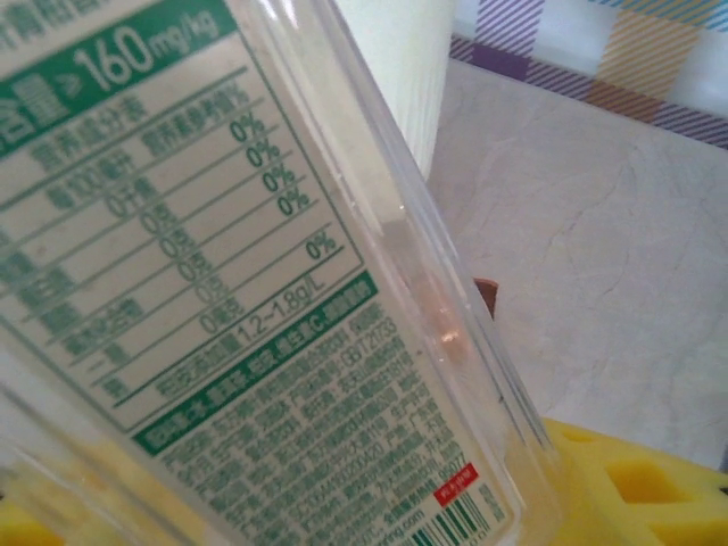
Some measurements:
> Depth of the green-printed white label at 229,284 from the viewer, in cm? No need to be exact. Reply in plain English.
The range from the camera to the green-printed white label at 229,284 is 5 centimeters.
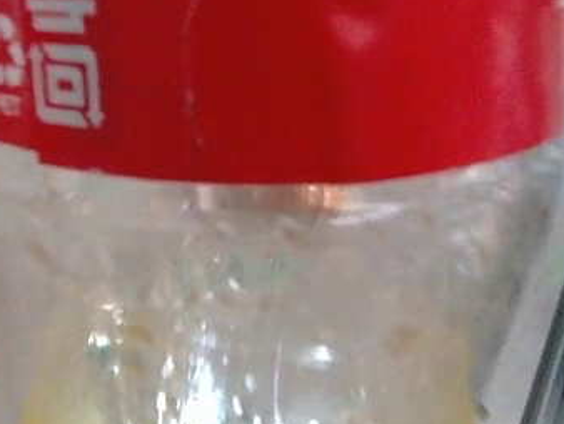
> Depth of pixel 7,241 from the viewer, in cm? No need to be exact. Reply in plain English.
The range from the camera to pixel 7,241 is 38 centimeters.
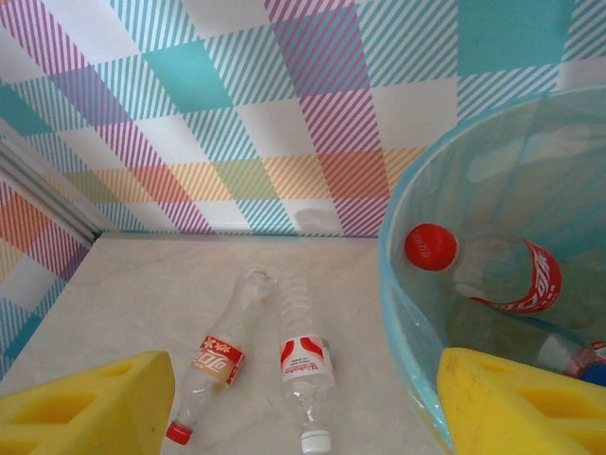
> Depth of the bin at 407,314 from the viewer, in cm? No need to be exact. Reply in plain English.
The range from the camera to the bin at 407,314 is 18 centimeters.
